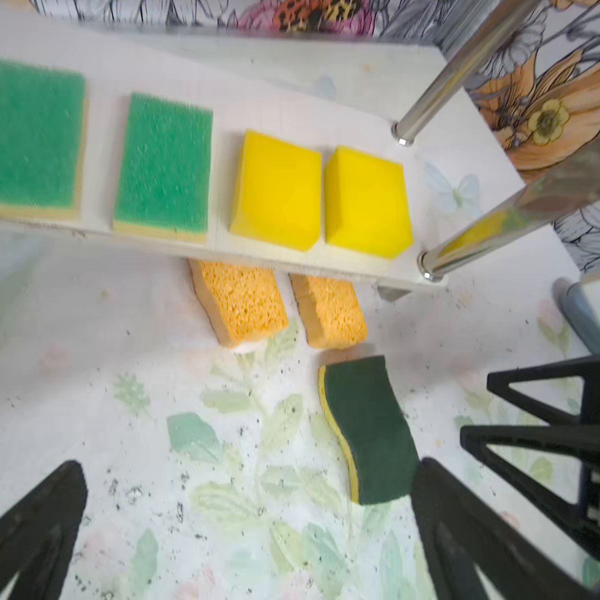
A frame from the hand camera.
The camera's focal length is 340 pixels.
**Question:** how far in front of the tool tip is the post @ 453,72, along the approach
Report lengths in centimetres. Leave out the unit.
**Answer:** 30.8

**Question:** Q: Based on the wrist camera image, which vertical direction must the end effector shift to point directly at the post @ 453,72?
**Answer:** up

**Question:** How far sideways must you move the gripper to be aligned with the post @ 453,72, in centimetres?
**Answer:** right: 19.7

